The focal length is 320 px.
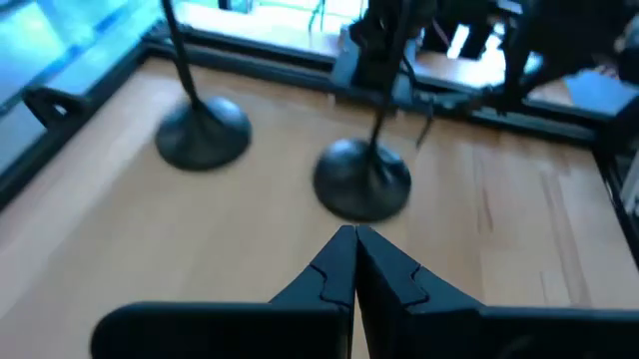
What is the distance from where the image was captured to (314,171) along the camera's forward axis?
0.233 metres

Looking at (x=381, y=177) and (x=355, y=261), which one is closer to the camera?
(x=355, y=261)

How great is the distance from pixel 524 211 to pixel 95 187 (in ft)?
1.723

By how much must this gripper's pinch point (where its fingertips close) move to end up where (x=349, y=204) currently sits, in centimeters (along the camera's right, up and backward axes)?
(0.8, 0.5, -9.9)

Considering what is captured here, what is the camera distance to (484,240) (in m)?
0.380

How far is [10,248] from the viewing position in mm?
323

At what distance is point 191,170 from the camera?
0.223 m

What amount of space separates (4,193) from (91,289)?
0.932 feet

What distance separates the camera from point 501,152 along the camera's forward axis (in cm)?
46.9

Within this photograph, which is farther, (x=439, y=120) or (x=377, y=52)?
(x=439, y=120)

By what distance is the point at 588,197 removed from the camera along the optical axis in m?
0.433

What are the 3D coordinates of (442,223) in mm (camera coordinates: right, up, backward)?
(145, -50, -389)

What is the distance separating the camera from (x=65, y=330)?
16.0 cm

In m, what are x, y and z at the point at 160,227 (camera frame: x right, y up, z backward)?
(-0.099, -0.028, -0.197)

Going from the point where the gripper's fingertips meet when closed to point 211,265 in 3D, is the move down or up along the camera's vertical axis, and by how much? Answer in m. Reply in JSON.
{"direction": "down", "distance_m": 0.029}

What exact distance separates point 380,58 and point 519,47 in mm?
187

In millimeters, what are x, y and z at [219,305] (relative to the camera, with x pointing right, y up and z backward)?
(-11, -13, -35)

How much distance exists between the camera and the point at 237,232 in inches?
7.87

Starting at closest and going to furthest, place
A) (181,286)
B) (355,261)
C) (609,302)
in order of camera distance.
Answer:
(355,261)
(181,286)
(609,302)

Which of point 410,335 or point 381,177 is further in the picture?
point 381,177

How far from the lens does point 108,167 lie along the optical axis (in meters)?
0.392

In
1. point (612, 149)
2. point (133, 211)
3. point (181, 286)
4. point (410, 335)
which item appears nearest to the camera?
point (410, 335)

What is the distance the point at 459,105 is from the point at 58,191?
0.533m

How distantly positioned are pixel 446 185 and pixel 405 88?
0.169 meters

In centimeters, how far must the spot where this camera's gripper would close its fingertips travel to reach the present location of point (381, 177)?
11.0

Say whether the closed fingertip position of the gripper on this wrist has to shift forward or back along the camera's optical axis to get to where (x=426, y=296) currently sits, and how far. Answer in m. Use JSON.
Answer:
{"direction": "back", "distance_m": 0.049}
